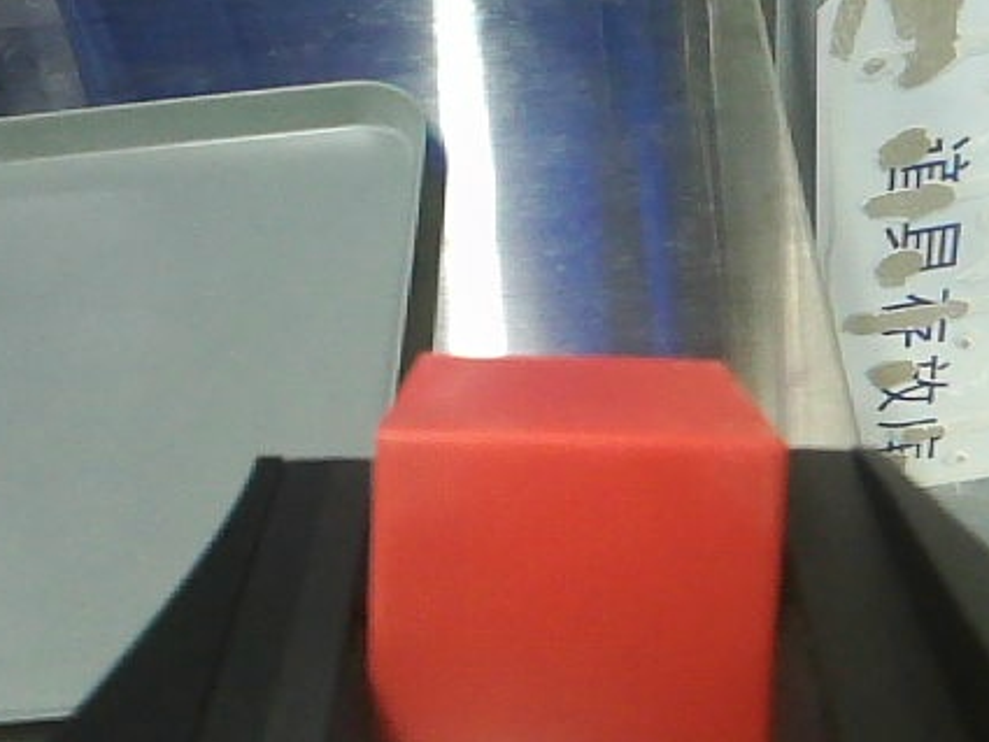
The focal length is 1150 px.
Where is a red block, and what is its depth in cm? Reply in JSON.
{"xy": [578, 561], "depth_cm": 9.5}
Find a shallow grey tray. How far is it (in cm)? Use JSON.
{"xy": [87, 310], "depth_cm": 39.8}
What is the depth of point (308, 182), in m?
0.43
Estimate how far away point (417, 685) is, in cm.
9.5
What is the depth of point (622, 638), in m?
0.10
